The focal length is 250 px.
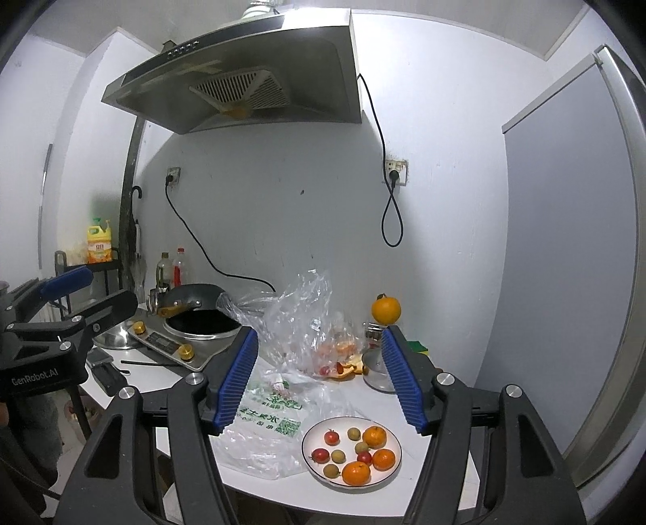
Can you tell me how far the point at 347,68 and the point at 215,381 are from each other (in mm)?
683

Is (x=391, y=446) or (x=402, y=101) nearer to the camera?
(x=391, y=446)

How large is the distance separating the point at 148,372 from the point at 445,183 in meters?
1.123

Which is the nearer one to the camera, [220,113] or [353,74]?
[353,74]

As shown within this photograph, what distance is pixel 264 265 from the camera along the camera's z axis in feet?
3.109

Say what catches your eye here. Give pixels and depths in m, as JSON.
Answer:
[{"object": "small steel pot", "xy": [378, 374], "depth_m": 0.573}, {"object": "orange", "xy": [386, 310], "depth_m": 0.743}, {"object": "white plate", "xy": [310, 436], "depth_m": 0.373}, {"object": "black wok", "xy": [198, 319], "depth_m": 0.674}, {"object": "range hood", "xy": [242, 81], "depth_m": 0.618}]

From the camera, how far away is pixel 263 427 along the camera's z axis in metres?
0.416

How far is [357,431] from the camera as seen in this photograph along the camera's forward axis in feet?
1.287

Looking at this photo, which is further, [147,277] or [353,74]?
[147,277]

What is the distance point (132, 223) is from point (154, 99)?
0.701 m

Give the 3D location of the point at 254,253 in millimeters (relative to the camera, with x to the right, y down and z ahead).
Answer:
(-251, -40, 953)

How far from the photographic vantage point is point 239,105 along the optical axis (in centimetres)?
72.1

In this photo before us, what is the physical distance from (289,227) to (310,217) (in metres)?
0.086

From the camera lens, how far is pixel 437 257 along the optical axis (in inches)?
32.33

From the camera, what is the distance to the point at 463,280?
31.75 inches

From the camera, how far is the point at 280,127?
89.1 cm

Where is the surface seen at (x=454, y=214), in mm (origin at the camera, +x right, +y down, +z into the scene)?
(490, -180, 794)

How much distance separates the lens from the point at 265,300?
2.640 ft
